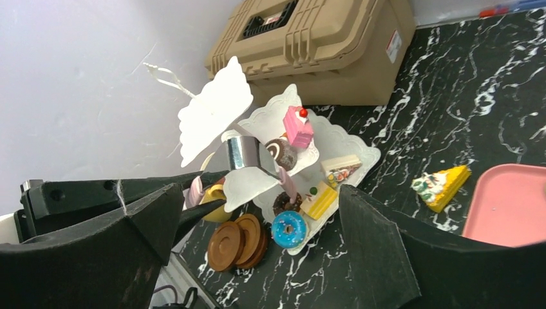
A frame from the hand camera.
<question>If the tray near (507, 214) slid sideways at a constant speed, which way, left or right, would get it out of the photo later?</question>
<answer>left</answer>
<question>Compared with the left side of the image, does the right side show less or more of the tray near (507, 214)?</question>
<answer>more</answer>
